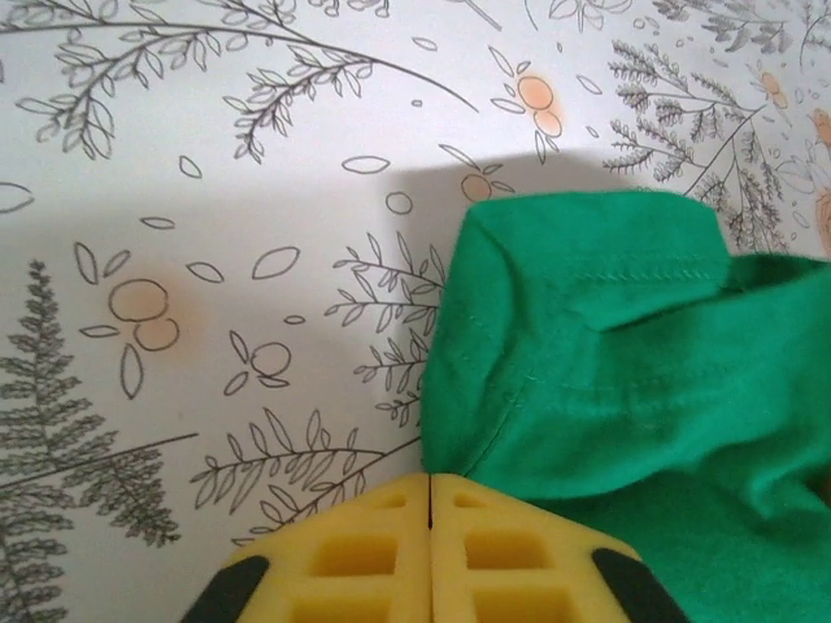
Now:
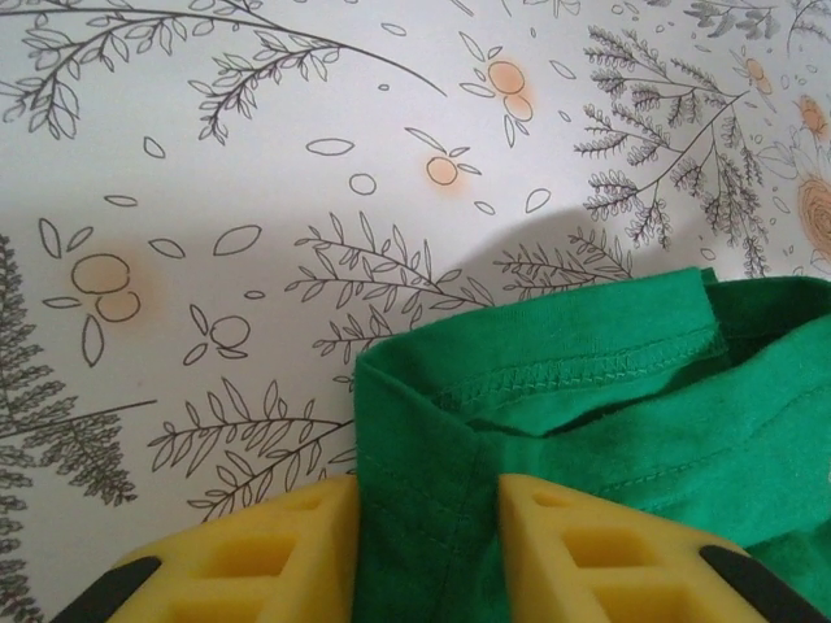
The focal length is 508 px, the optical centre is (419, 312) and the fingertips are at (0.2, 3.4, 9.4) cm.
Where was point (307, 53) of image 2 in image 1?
[340, 69]
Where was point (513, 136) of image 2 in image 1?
[544, 153]
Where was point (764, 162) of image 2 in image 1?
[783, 177]
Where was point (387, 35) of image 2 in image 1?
[419, 50]
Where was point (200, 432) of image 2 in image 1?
[243, 466]
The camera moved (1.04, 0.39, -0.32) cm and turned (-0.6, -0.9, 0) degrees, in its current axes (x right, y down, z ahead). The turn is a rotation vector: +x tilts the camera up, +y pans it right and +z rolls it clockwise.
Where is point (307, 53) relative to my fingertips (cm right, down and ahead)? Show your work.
Match in image 1: (340, 69)
Lens distortion: small
Without the rotation = (340, 69) rotated by (0.6, 0.9, 0) degrees = (348, 63)
Shift in x = 348 - 307 = 41 px
Pixels from centre = 348 - 419 = -71 px
Depth = (focal length * move right - pixels from centre * move ahead) / shift = (508 * 1.04 - (-71) * (-0.32)) / 41 = (528.32 - 22.72) / 41 = 505.6 / 41 = 12.3 cm
Right of the camera = (x - centre x) * depth / focal length = (307 - 419) * 12.3 / 508 = -2.7 cm
Down from the camera = (y - centre y) * depth / focal length = (53 - 312) * 12.3 / 508 = -6.3 cm
From the fingertips = (right, down, depth) - fingertips = (-2.7, -6.3, 12.3) - (0.2, 3.4, 9.4) = (-2.9, -9.7, 2.9) cm
Between the fingers? no
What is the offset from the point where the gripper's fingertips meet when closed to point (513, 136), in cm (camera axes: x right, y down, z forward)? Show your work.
Match in image 1: (544, 153)
Lens distortion: small
Without the rotation = (544, 153) rotated by (0.6, 0.9, 0) degrees = (553, 146)
Shift in x = 553 - 513 = 40 px
Pixels from centre = 553 - 419 = 134 px
Depth = (focal length * move right - pixels from centre * move ahead) / shift = (508 * 1.04 - 134 * (-0.32)) / 40 = (528.32 - (-42.88)) / 40 = 571.2 / 40 = 14.3 cm
Right of the camera = (x - centre x) * depth / focal length = (513 - 419) * 14.3 / 508 = 2.6 cm
Down from the camera = (y - centre y) * depth / focal length = (136 - 312) * 14.3 / 508 = -5.0 cm
From the fingertips = (right, down, depth) - fingertips = (2.6, -5.0, 14.3) - (0.2, 3.4, 9.4) = (2.4, -8.4, 4.9) cm
Between the fingers? no
